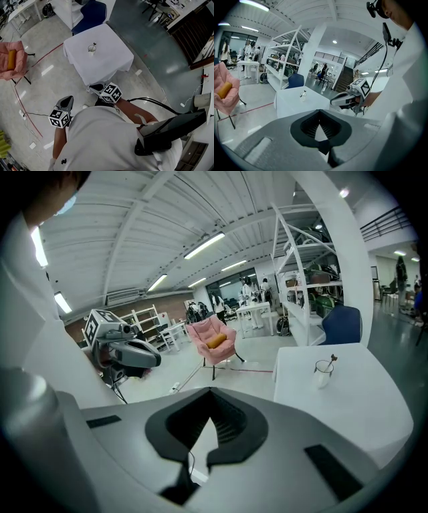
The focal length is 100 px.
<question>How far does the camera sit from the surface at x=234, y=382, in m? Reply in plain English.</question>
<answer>The surface at x=234, y=382 lies at roughly 1.36 meters from the camera.</answer>
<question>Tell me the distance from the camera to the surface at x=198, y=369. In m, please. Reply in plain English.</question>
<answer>The surface at x=198, y=369 appears at a camera distance of 1.96 meters.</answer>
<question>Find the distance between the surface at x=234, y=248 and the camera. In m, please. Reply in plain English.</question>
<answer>The camera is separated from the surface at x=234, y=248 by 2.97 meters.</answer>
